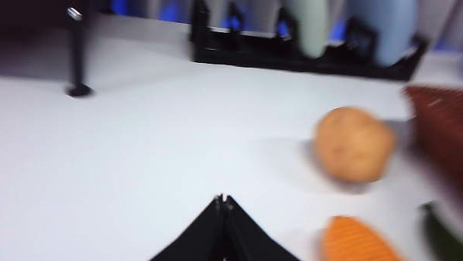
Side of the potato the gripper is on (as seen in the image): left
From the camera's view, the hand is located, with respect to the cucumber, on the left.
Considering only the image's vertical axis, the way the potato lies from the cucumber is up.
